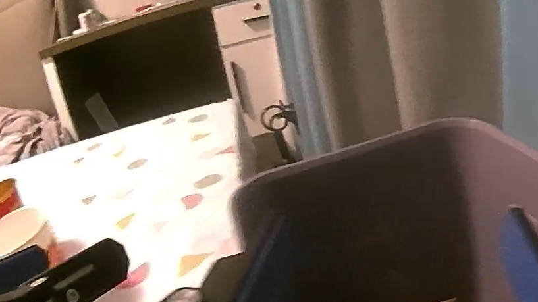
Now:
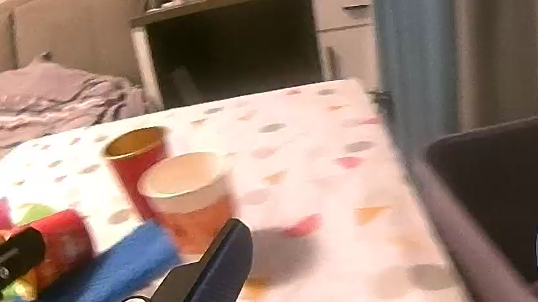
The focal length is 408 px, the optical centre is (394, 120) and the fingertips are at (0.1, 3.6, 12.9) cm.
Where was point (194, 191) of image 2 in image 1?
[10, 254]
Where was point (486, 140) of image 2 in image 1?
[334, 164]
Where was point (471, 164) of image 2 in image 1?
[317, 192]
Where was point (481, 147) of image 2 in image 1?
[328, 173]
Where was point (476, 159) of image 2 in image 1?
[324, 185]
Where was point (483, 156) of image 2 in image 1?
[333, 181]
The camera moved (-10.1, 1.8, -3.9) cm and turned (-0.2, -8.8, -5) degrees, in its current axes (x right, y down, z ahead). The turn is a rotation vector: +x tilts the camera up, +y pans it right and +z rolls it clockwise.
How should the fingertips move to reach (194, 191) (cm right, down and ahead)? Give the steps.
In image 1: (10, 254)
Lens distortion: too large to triangulate
Estimated depth ≈ 24.7 cm
Right of the camera ≈ -13.4 cm
Down from the camera ≈ 4.8 cm
From the fingertips = (right, down, depth) - fingertips = (-13.4, 4.8, 24.7) - (0.1, 3.6, 12.9) = (-13.5, 1.2, 11.8) cm
If I closed now, would that point be between the fingertips? no
